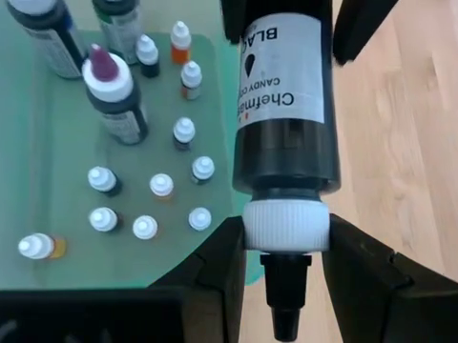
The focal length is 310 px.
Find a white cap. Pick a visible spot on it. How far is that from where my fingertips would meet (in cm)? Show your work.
Where the fingertips would meet: at (283, 225), depth ≈ 10.9 cm
White cap: at (36, 246), depth ≈ 20.5 cm
Forward = object depth - fingertip depth = 20.5 - 10.9 = 9.6 cm
Right of the fingertips ≈ -15.7 cm
Down from the fingertips ≈ 3.1 cm
Straight-line distance = √(forward² + right² + down²) = √(9.6² + (-15.7)² + 3.1²) = 18.7 cm
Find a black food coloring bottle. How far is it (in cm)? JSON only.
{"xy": [43, 15], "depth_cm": 20.7}
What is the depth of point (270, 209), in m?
0.082
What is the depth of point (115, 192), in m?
0.260
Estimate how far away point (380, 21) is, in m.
0.096
